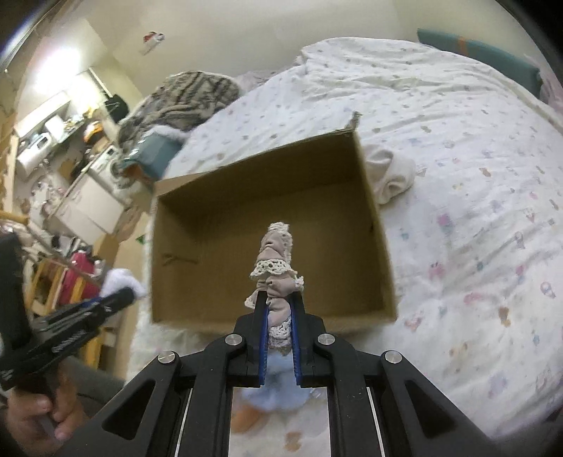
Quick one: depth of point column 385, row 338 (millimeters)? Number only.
197
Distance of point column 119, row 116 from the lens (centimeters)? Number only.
207.2
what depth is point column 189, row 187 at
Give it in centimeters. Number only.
26.4
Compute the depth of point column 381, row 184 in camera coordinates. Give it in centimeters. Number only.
27.0
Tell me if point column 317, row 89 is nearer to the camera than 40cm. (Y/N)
N
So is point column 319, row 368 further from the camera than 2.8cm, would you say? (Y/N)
Y
